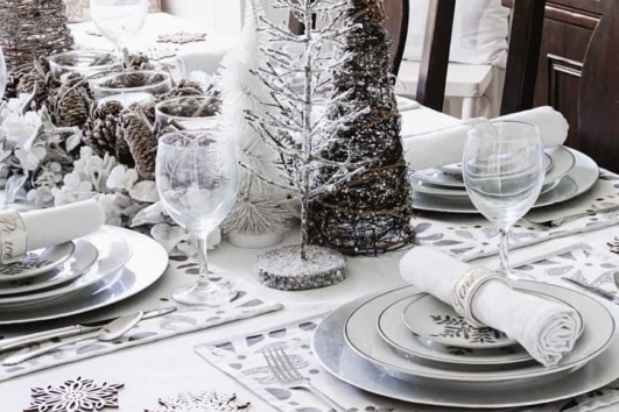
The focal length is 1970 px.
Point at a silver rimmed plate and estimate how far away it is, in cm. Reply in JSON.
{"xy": [500, 377], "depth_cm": 195.9}
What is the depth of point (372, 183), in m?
2.36
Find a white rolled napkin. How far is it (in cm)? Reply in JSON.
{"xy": [498, 304], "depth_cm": 201.4}
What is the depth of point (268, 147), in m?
2.44
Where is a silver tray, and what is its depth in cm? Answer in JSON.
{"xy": [550, 197], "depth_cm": 252.6}
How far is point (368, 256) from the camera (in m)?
2.37
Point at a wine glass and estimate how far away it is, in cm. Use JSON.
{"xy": [197, 198], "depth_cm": 220.0}
